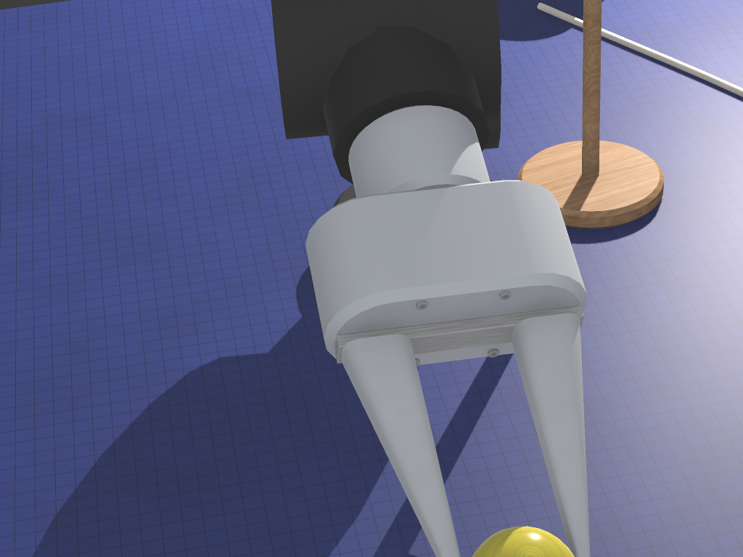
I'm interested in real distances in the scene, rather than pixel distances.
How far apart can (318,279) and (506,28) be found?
0.753 metres

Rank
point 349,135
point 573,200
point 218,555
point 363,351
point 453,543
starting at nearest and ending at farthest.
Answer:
1. point 453,543
2. point 363,351
3. point 349,135
4. point 218,555
5. point 573,200

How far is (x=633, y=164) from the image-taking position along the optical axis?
116.1 cm

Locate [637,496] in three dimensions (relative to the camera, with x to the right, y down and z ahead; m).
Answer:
(0.146, 0.120, 0.900)

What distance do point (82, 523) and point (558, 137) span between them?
49.8cm

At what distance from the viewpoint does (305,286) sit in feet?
3.569

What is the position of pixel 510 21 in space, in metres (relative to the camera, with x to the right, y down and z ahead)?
(0.118, -0.219, 1.392)

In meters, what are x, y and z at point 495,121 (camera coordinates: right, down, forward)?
(0.077, -0.097, 1.011)

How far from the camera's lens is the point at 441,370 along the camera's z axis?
1.003 meters

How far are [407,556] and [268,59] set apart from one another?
1.969ft

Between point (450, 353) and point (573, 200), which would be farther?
point (573, 200)

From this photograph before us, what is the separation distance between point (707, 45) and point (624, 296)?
0.361 meters

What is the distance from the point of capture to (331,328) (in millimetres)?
659

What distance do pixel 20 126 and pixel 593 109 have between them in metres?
0.465

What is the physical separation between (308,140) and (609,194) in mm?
248

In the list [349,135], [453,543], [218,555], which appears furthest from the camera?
[218,555]

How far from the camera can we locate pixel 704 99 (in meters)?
1.259

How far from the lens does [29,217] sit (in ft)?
3.880

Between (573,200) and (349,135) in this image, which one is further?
(573,200)

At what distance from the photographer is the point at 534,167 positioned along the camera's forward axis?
1.166m

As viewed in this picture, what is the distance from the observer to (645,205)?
1.122 m

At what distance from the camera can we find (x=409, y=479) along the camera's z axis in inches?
24.49
